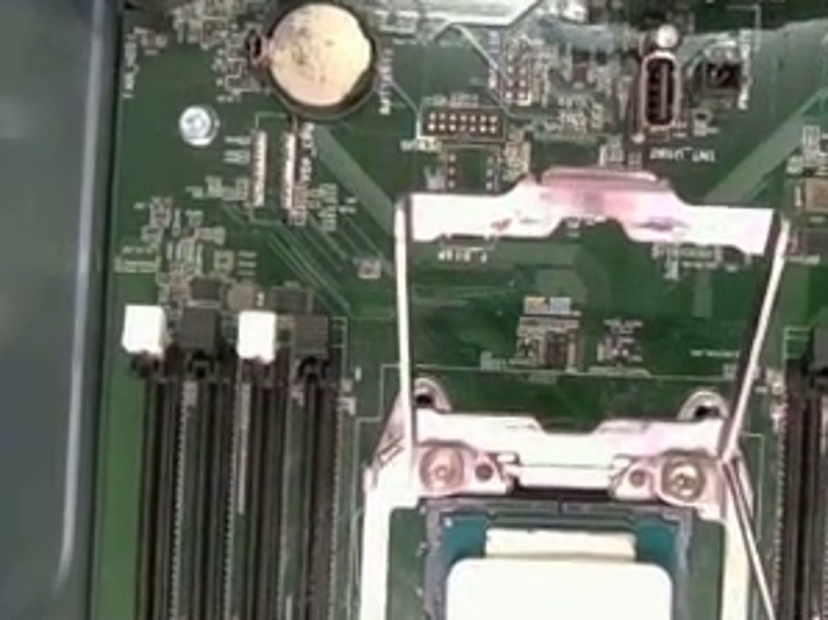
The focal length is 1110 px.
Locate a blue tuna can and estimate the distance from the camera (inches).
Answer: No blue tuna can in this image
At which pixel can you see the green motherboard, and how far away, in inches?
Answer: (504, 23), 8.6 inches
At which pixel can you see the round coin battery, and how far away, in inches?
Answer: (315, 54), 8.3 inches
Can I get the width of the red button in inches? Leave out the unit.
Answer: Red button not visible
